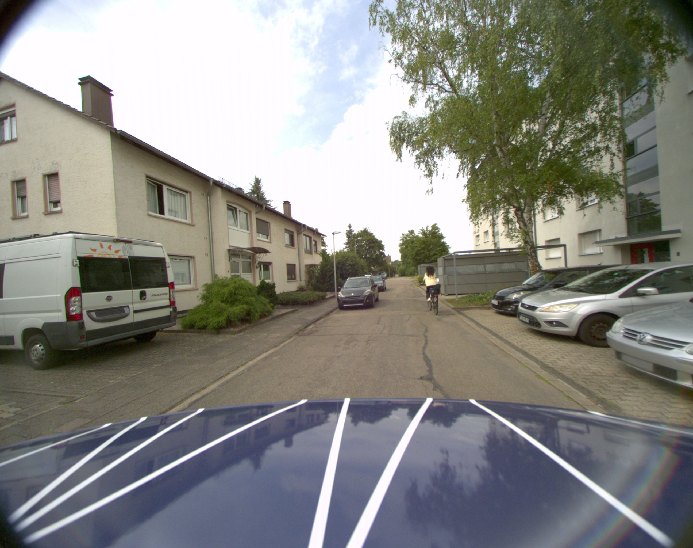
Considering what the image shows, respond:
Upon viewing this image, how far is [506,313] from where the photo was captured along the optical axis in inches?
299

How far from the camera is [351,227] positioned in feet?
180

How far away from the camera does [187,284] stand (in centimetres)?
1028

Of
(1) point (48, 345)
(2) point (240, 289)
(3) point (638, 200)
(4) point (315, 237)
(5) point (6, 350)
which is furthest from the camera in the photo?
(4) point (315, 237)

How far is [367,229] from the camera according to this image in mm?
52640

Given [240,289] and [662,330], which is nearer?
[662,330]

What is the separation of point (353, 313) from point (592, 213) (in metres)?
14.6

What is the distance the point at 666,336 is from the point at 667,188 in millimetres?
12100

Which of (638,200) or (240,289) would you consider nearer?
(240,289)

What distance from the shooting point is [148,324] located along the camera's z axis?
220 inches

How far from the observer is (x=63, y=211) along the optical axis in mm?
7876

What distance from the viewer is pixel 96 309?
4.64m

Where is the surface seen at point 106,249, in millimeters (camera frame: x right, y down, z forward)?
(-4873, -540, 4906)

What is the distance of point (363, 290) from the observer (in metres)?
11.2

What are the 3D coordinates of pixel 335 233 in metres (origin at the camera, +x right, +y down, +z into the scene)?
(-0.87, -3.05, 17.02)

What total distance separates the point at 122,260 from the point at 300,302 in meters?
7.42

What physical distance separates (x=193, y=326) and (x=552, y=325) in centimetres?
885

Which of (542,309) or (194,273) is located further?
(194,273)

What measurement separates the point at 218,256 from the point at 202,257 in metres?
0.66

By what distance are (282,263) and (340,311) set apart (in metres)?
8.52

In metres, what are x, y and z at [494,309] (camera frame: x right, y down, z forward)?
(4.90, 1.11, 8.13)

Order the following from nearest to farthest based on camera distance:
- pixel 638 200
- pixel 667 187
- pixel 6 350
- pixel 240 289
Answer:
pixel 6 350
pixel 240 289
pixel 667 187
pixel 638 200

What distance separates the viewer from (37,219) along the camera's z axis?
321 inches
